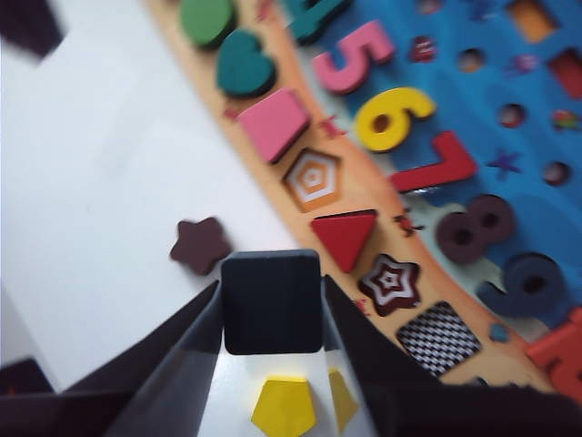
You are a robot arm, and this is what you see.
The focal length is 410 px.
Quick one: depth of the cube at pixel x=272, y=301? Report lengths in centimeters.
The camera sees the cube at pixel x=272, y=301 at a depth of 11.7 centimeters.
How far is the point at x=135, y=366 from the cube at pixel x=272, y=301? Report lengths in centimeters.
The actual distance between the point at x=135, y=366 and the cube at pixel x=272, y=301 is close to 5.1 centimeters.
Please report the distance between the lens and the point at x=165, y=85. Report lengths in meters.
In camera coordinates, the point at x=165, y=85 has a depth of 0.259 meters.
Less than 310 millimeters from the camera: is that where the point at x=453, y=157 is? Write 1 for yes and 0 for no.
1
